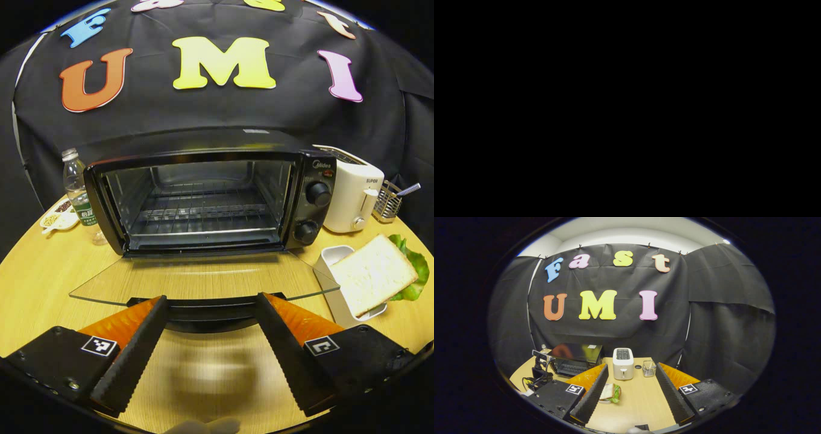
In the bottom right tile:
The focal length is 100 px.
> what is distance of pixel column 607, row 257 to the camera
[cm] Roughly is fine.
71 centimeters from the camera.
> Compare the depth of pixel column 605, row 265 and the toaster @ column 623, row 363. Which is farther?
Pixel column 605, row 265 is the farther one.
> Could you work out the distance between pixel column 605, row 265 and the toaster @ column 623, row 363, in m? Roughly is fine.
That's roughly 0.97 meters.
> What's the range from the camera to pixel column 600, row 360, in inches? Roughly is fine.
Roughly 21 inches from the viewpoint.
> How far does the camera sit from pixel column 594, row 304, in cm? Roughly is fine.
Close to 83 centimeters.
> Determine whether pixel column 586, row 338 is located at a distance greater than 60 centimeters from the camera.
Yes
